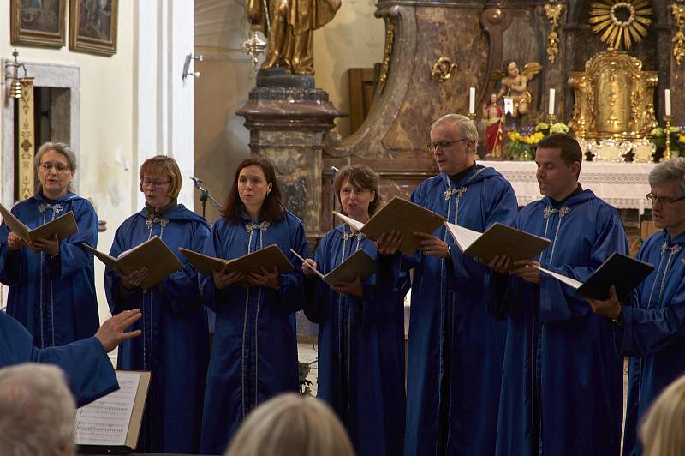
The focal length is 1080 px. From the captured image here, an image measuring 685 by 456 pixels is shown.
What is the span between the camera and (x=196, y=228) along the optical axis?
18.1ft

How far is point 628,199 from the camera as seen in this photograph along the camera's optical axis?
12148mm

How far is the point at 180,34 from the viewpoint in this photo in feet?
37.0

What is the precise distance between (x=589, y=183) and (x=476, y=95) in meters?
2.04

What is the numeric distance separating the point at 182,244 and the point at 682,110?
9.03 meters

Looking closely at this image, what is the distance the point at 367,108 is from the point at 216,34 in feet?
7.60

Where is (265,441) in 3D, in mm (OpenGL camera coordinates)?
(-134, -368, -1864)

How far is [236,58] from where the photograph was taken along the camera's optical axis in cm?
1482

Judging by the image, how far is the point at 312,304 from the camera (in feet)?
17.4

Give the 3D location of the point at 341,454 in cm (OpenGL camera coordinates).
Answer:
(0, -40, -189)

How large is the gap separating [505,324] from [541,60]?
885cm

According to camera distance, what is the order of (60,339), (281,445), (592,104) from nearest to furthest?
(281,445), (60,339), (592,104)

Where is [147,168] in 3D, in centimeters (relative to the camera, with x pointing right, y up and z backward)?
(-97, 30, -534)

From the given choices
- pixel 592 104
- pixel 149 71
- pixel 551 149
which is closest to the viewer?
pixel 551 149

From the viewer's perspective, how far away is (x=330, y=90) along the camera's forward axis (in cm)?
1482

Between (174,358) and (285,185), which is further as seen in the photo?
(285,185)

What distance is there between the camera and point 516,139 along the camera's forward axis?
12.7 m

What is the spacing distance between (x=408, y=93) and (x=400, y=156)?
0.80 meters

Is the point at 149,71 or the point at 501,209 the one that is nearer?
the point at 501,209

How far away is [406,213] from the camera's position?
185 inches

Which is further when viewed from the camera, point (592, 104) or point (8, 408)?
point (592, 104)

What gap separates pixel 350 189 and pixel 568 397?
1.42 m

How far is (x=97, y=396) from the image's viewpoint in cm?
374
